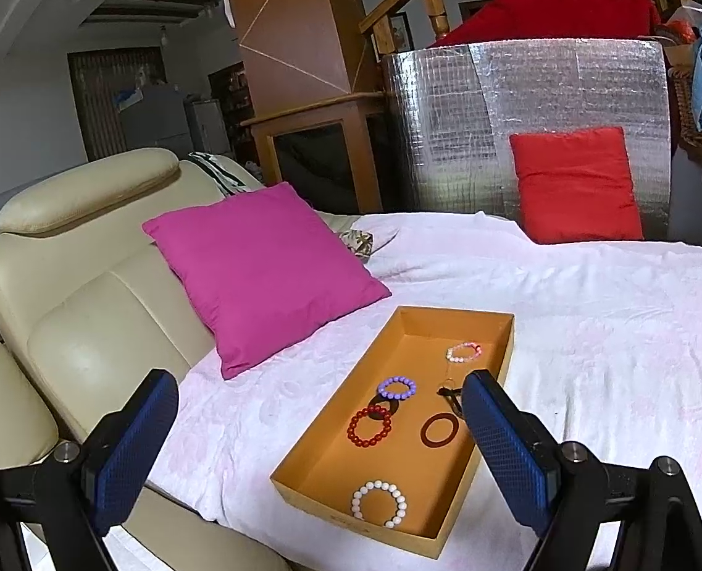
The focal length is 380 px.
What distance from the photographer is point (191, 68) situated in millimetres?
4370

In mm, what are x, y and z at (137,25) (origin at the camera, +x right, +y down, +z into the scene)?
(-2656, -3316, 3406)

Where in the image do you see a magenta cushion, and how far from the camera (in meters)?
(265, 272), 0.707 meters

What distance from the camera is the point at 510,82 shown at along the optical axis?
3.368ft

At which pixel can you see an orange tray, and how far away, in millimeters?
[312,463], 436 millimeters

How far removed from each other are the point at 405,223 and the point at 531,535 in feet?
2.64

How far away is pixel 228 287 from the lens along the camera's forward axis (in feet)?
2.19

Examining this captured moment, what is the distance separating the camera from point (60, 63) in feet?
9.05

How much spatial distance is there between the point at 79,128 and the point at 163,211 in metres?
3.81

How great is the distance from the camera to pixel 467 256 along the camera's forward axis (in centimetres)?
87.9

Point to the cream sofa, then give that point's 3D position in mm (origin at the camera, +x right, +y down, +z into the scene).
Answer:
[71,340], at (-499, 106, 542)

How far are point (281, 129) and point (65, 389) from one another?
3.352 feet

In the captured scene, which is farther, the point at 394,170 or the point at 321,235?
the point at 394,170

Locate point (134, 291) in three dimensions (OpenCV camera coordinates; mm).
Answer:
(-416, 15, 647)

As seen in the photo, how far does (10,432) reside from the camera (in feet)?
1.44

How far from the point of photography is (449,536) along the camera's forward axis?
0.33 m

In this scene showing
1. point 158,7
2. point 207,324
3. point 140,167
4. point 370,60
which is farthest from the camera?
point 158,7

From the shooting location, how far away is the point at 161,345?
24.95 inches

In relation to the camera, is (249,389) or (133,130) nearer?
(249,389)

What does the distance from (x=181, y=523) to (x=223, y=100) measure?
5.29m

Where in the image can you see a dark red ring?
[439, 429]
